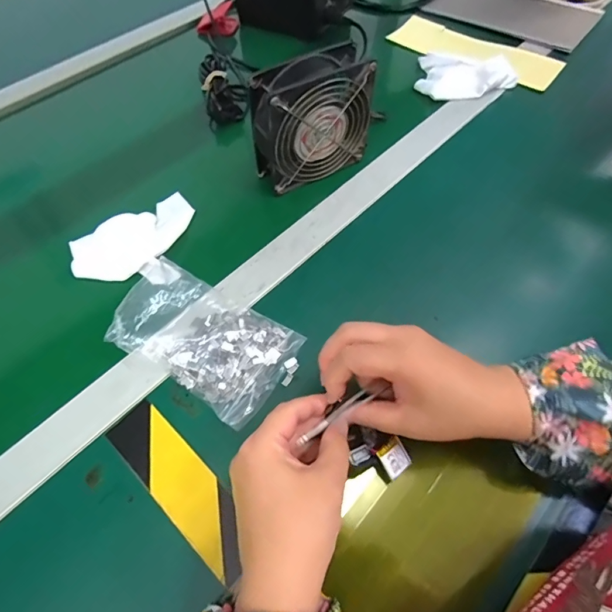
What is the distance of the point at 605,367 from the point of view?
0.282 meters

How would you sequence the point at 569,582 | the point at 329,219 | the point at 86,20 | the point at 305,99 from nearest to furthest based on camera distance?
the point at 569,582
the point at 305,99
the point at 329,219
the point at 86,20

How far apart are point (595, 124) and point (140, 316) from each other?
603 millimetres

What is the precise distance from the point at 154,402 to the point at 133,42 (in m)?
0.573

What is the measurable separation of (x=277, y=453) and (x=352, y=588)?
17.52 inches

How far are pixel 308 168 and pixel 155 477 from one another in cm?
33.3

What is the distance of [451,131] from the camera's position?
514mm

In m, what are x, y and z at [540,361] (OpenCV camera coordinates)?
(0.163, 0.039, 0.294)

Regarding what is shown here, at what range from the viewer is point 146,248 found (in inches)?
16.56

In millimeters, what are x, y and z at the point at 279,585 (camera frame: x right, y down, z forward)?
(-13, 140, 212)

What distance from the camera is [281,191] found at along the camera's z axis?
0.468m

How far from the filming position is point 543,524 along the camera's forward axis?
36.0cm

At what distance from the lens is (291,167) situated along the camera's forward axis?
447 millimetres

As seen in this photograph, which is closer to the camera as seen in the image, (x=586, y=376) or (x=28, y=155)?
(x=586, y=376)

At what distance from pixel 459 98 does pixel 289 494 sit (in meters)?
0.539

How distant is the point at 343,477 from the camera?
9.99 inches

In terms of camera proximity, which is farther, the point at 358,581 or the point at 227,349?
the point at 358,581

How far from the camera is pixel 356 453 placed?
303 mm

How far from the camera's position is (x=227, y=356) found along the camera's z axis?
35.2cm

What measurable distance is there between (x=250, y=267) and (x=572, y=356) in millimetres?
274

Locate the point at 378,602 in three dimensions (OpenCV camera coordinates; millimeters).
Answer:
(97, 400, 571)

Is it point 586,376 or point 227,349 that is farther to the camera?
point 227,349

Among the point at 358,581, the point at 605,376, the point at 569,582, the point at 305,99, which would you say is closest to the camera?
the point at 569,582
